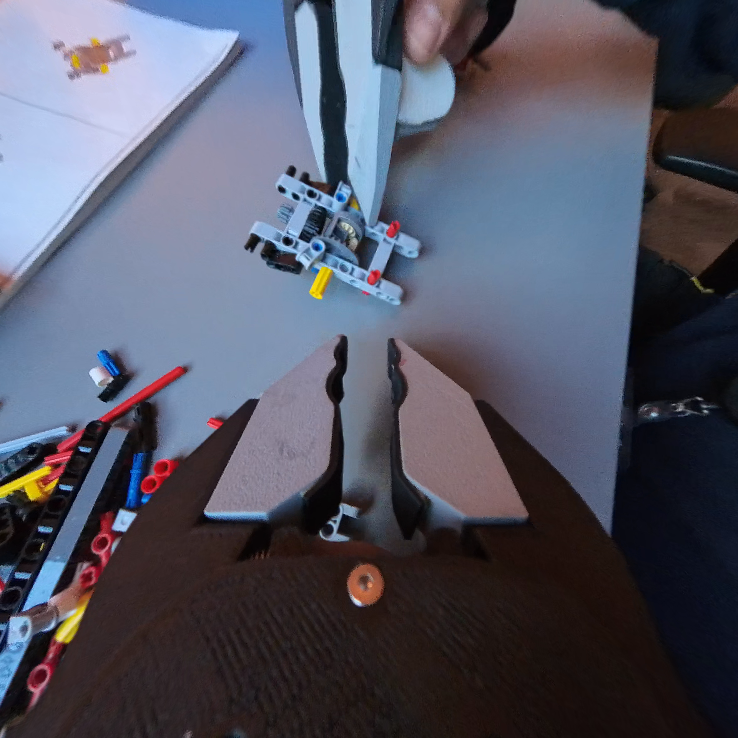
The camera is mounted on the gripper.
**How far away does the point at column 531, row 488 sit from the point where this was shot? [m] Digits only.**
0.069

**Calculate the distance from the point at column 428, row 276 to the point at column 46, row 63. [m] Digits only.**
0.332

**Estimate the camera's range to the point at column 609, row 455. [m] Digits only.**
0.158

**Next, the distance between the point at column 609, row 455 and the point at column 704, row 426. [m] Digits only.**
0.066

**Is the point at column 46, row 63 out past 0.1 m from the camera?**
Yep.

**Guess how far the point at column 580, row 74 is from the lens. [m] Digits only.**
0.262

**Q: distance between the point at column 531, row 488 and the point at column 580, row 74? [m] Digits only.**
0.366

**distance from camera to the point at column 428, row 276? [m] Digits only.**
0.190

